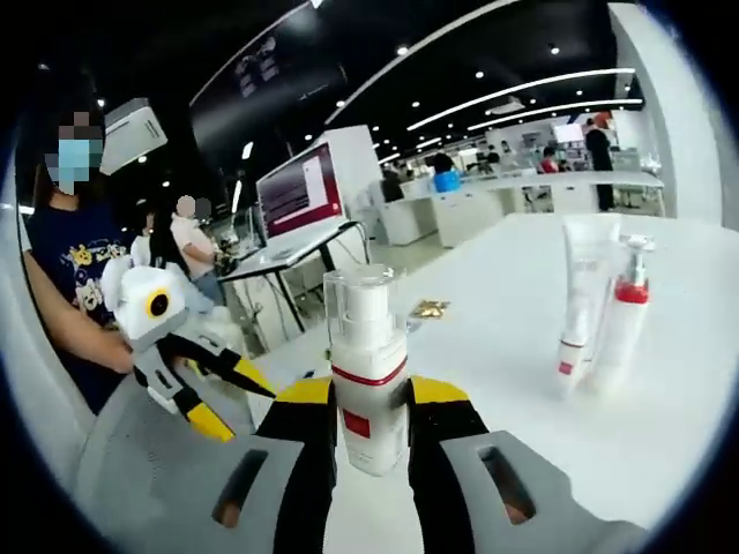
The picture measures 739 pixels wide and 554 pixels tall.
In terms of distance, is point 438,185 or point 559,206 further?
point 438,185

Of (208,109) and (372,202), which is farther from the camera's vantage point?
(372,202)

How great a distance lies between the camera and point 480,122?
4282 millimetres

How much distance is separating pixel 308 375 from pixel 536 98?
19.822 ft

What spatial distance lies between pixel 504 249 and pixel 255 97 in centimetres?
84.3

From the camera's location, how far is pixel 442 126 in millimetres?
4554

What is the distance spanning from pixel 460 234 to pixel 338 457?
117.05 inches

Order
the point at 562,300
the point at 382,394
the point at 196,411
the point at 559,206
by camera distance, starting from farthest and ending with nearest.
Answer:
the point at 559,206 > the point at 562,300 > the point at 196,411 > the point at 382,394

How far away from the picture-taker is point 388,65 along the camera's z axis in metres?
2.413

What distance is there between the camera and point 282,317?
175.9 centimetres

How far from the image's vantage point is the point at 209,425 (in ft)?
0.452

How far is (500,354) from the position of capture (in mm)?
287

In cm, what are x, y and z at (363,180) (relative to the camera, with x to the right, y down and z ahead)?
(-16.0, -175.7, 441.4)

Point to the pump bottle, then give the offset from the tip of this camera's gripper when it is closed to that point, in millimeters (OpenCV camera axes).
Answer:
[366, 371], offset (-13, -17, -37)

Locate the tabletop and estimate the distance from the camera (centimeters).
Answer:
[519, 347], 28.3 centimeters

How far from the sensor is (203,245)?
5.869 ft

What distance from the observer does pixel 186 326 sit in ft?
0.663

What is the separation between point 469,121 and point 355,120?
2527 mm

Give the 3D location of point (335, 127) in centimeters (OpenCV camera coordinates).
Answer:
(-74.9, -302.0, 439.1)
